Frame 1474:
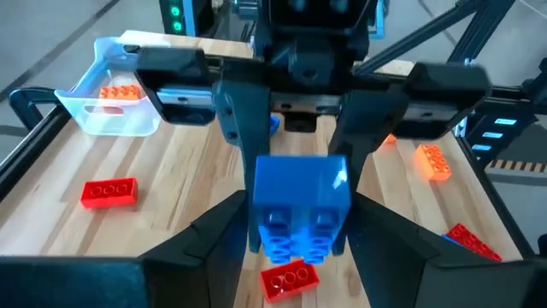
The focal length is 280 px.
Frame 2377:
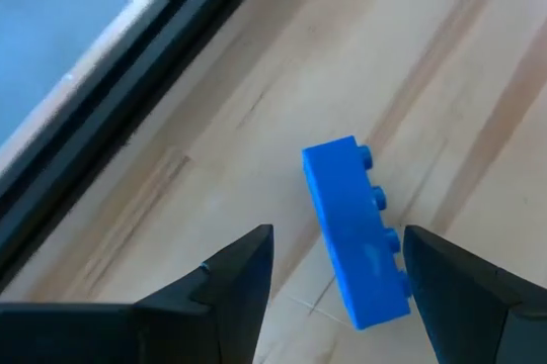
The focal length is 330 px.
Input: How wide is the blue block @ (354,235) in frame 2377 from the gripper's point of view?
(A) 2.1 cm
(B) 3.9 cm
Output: (A) 2.1 cm
